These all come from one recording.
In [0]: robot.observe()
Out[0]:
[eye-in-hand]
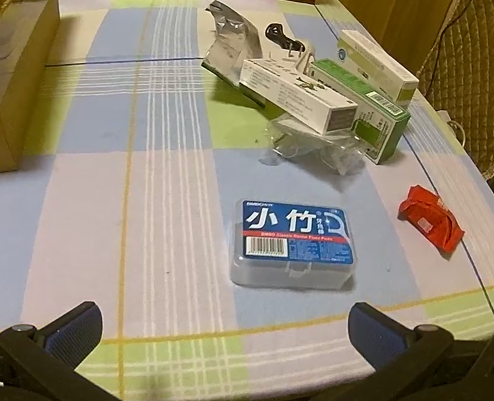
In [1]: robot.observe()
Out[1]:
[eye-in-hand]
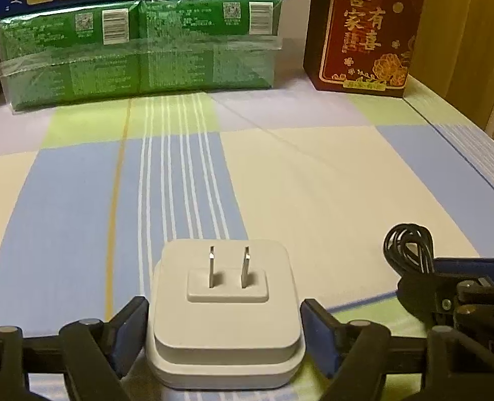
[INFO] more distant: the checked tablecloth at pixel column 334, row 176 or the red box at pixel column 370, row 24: the red box
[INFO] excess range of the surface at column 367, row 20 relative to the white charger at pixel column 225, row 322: 193 millimeters
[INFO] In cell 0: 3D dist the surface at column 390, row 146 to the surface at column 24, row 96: 359 millimeters
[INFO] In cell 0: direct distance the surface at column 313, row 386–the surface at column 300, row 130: 204 millimeters
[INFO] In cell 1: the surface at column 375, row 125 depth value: 328 millimeters
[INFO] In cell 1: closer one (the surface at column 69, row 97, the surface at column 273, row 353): the surface at column 273, row 353
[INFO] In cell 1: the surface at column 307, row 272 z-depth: 190 millimeters
